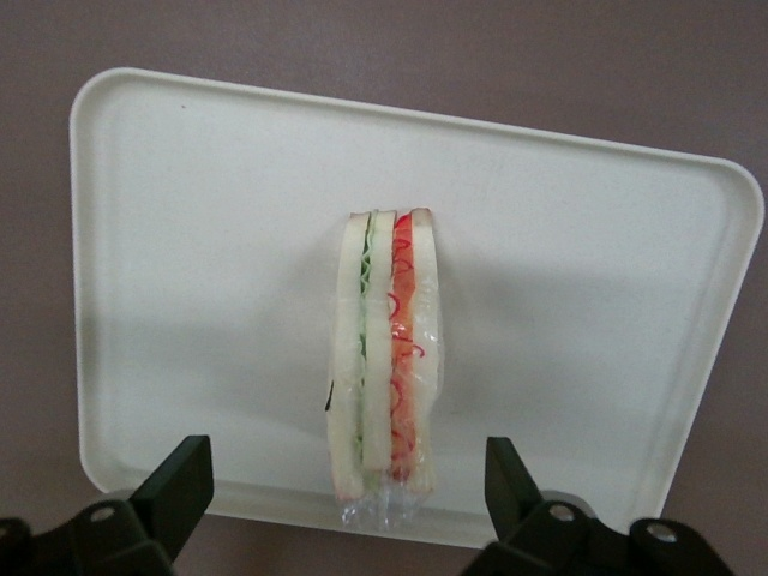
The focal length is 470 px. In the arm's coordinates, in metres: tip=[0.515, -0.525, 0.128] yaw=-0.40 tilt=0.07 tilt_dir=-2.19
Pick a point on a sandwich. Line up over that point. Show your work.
Sandwich: at (387, 366)
Where the gripper would land: (359, 400)
Error right in the picture ≈ 0.012 m
Error up in the picture ≈ 0.010 m
Picture right, in the arm's axes = (cos(yaw), sin(yaw)) = (cos(-0.40), sin(-0.40)) = (0.921, -0.389)
Picture up, in the arm's axes = (-sin(yaw), cos(yaw)) = (0.389, 0.921)
Move = error right × picture right + error up × picture up = 0.012 × (0.921, -0.389) + 0.010 × (0.389, 0.921) = (0.015, 0.005) m
New position = tip + move = (0.515, -0.525) + (0.015, 0.005) = (0.530, -0.520) m
Length of the move = √(0.015² + 0.005²) = 0.016 m
Already lined up (within 0.02 m)? 0.016 < 0.02, so yes
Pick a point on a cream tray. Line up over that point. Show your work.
Cream tray: at (193, 265)
Where the gripper would land: (359, 400)
Error right in the picture ≈ -0.102 m
Error up in the picture ≈ 0.044 m
Picture right, in the arm's axes = (cos(yaw), sin(yaw)) = (cos(-0.40), sin(-0.40)) = (0.921, -0.389)
Picture up, in the arm's axes = (-sin(yaw), cos(yaw)) = (0.389, 0.921)
Move = error right × picture right + error up × picture up = -0.102 × (0.921, -0.389) + 0.044 × (0.389, 0.921) = (-0.077, 0.080) m
New position = tip + move = (0.515, -0.525) + (-0.077, 0.080) = (0.438, -0.445) m
Length of the move = √((-0.077)² + 0.080²) = 0.111 m
Already lined up (within 0.02 m)? 0.111 ≥ 0.02, so no
